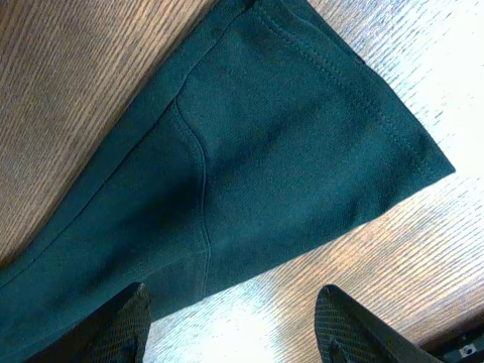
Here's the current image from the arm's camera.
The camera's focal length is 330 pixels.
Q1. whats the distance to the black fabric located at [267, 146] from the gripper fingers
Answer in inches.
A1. about 3.4 in

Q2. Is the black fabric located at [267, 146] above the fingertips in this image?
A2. yes

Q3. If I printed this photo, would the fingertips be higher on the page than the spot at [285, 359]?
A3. yes

